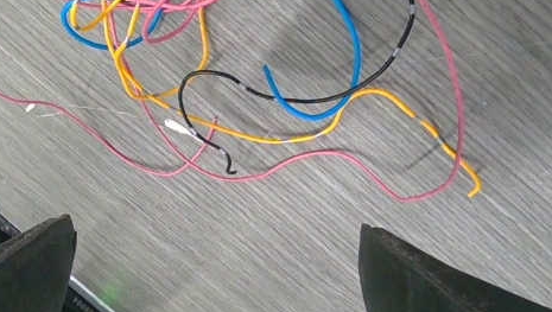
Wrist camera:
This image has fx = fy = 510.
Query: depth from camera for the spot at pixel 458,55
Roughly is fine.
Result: Looks like 17 cm.
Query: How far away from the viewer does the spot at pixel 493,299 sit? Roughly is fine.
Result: Depth: 9 cm.
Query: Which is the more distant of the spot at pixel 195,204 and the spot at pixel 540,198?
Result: The spot at pixel 195,204 is further.
